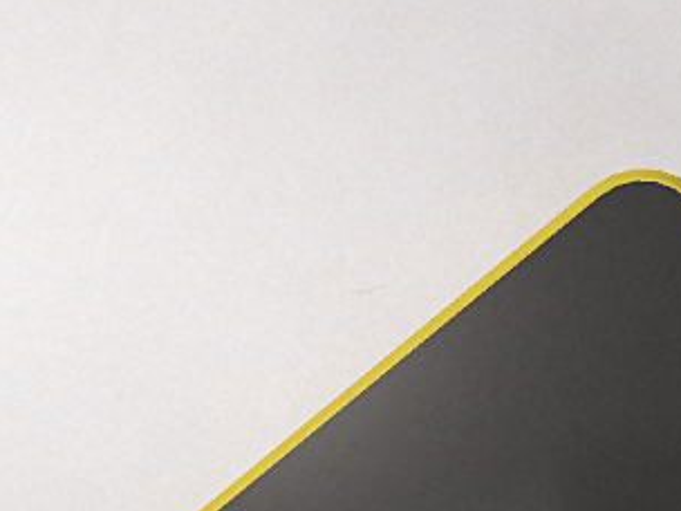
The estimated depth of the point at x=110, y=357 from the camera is 20.1 cm.
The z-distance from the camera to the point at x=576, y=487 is 17.4 cm.
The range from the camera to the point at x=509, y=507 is 17.5 cm.
